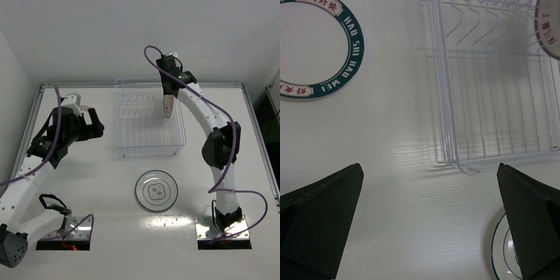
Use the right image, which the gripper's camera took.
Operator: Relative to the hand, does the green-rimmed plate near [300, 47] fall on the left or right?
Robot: left
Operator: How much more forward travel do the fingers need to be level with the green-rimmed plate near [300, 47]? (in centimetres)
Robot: ~24.8 cm
